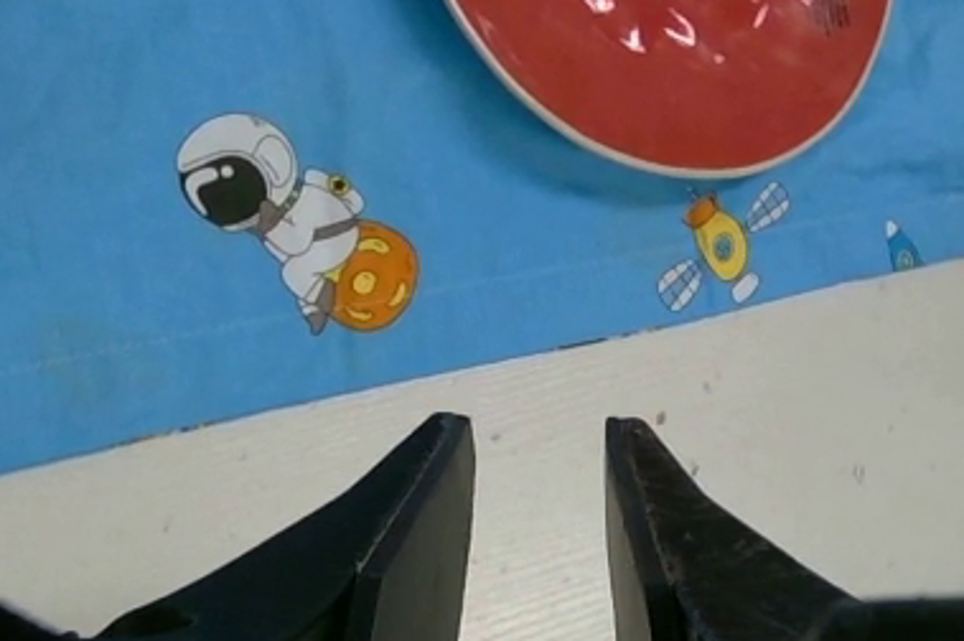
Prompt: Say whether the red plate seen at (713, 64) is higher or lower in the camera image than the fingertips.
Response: higher

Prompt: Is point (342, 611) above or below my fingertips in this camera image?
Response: below

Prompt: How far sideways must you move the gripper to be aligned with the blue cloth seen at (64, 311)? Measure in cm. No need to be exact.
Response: 14 centimeters left

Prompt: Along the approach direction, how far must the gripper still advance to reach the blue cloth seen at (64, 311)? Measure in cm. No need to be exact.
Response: 10 centimeters

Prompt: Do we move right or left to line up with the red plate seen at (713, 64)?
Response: right

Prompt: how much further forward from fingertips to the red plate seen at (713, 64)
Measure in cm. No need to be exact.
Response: 23 centimeters

